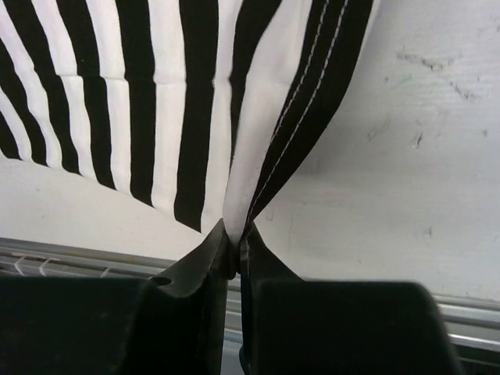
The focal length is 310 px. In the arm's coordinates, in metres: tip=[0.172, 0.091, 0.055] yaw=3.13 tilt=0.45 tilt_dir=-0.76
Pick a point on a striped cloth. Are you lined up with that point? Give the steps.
Striped cloth: pixel (188, 105)
Spot straight below the gripper: (266, 178)
Gap right in the picture: about -0.042 m
Gap up in the picture: about 0.045 m
Picture right, in the arm's axes = (cos(yaw), sin(yaw)) = (cos(3.13), sin(3.13)) = (-1.000, 0.012)
Picture up, in the arm's axes = (-sin(yaw), cos(yaw)) = (-0.012, -1.000)
Move = gap right * picture right + gap up * picture up = -0.042 * (-1.000, 0.012) + 0.045 * (-0.012, -1.000) = (0.041, -0.046) m
Goal = tip + move = (0.172, 0.091) + (0.041, -0.046) = (0.213, 0.045) m
Length of the move = sqrt(0.041^2 + (-0.046)^2) = 0.062 m
Lined up (within 0.02 m)? 0.062 >= 0.02, so no
